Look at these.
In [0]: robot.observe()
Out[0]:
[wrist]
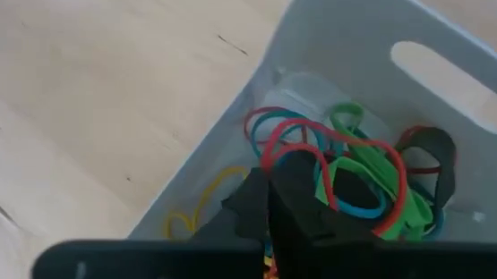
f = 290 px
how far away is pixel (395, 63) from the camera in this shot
12.3 cm

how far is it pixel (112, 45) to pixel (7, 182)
10.4 cm

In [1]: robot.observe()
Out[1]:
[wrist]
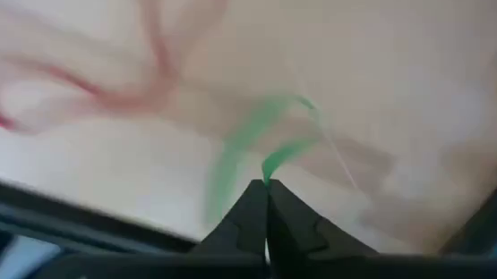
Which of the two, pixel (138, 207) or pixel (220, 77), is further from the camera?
pixel (138, 207)

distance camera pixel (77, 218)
15.1 cm

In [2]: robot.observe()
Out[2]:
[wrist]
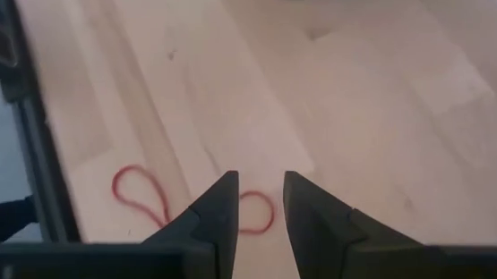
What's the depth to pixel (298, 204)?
9.4 cm

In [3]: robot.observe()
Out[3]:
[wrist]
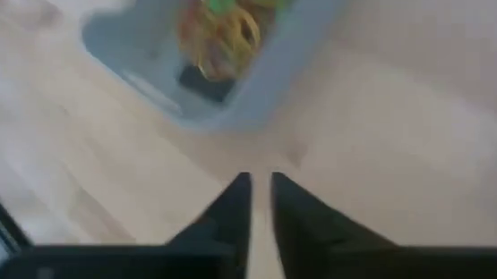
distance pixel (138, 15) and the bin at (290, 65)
13.2 cm

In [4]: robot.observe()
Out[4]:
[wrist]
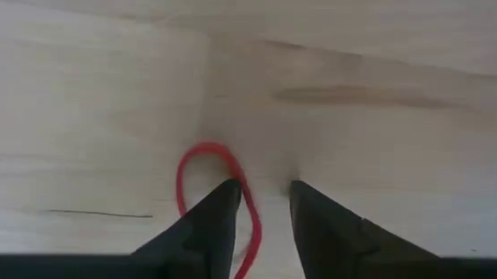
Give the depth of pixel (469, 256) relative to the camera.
13.1 cm

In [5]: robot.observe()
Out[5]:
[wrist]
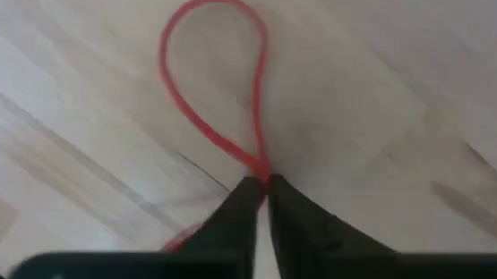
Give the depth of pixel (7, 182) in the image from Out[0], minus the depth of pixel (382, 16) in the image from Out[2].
-7.6 cm

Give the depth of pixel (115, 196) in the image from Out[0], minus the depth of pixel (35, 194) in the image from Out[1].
2.4 cm

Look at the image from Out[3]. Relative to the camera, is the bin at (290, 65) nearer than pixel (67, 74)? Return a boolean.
true

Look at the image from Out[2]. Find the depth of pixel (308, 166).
21.7 cm

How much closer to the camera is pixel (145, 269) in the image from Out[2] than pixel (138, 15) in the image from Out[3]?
19.7 cm

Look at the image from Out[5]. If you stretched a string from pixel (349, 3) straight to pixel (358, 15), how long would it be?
0.3 cm

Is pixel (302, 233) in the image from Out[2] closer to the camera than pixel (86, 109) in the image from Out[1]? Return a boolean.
true

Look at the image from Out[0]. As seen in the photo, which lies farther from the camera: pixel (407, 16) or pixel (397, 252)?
pixel (407, 16)

